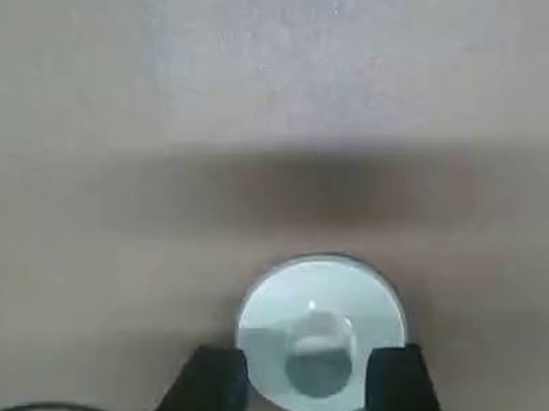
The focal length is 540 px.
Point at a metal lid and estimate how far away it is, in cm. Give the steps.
Pixel: (322, 313)
Opposite edges: (269, 401), (365, 264)
Size in the image = sqrt((365 - 269)^2 + (401 - 264)^2) = 167 px
True size: about 6.2 cm
Distance = focal length * true size / size in the image = 540 * 6.2 / 167 = 20.0 cm
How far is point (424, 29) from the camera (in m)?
0.18
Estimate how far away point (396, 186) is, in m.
0.19
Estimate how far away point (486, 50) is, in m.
0.18
